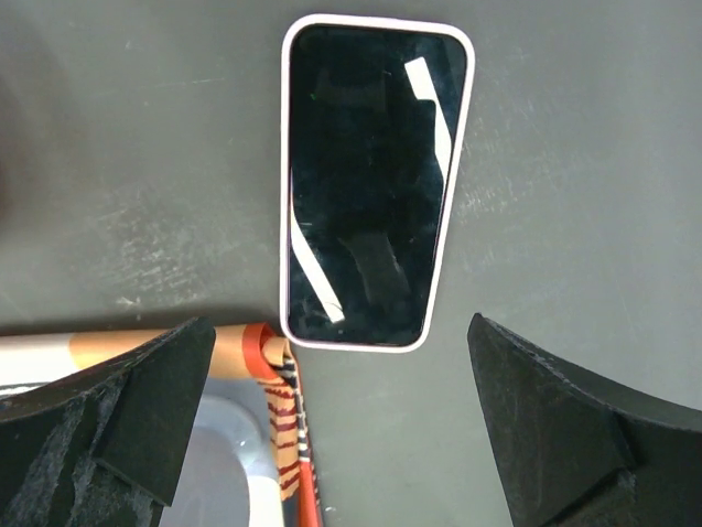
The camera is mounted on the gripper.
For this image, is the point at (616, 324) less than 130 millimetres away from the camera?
no
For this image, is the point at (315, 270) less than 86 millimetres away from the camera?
no
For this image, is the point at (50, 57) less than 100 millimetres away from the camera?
no
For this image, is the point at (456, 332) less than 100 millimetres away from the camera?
no
